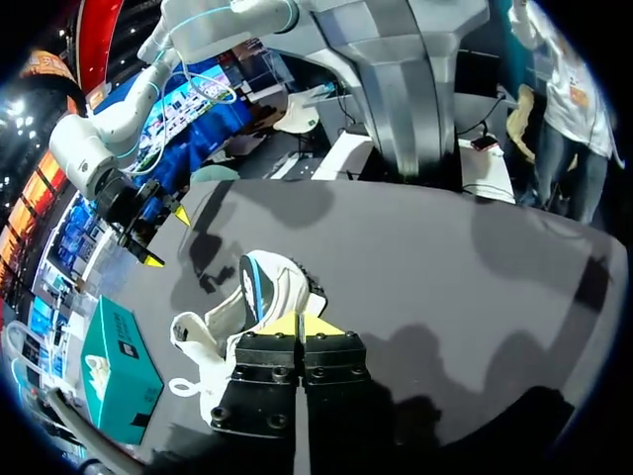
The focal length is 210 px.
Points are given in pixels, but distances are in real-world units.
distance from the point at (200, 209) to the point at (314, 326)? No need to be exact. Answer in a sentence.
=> The straight-line distance between the point at (200, 209) and the point at (314, 326) is 71 centimetres.
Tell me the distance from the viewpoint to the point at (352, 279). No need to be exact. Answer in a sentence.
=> The point at (352, 279) lies at roughly 31 centimetres from the camera.
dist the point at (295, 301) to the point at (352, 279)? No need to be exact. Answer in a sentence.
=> The point at (295, 301) and the point at (352, 279) are 10 centimetres apart.
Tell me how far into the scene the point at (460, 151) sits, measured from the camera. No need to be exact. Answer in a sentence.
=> The image puts the point at (460, 151) at a depth of 63 centimetres.
